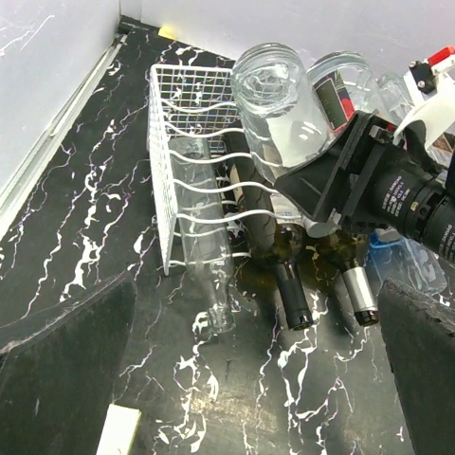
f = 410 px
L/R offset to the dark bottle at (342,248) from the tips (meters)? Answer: 0.105 meters to the right, approximately.
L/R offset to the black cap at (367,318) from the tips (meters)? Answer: 0.128 meters to the right, approximately.
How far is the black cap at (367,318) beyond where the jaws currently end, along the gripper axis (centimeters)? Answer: Still 14.8 centimeters.
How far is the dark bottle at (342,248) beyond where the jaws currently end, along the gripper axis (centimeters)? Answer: About 23.2 centimeters along the axis.
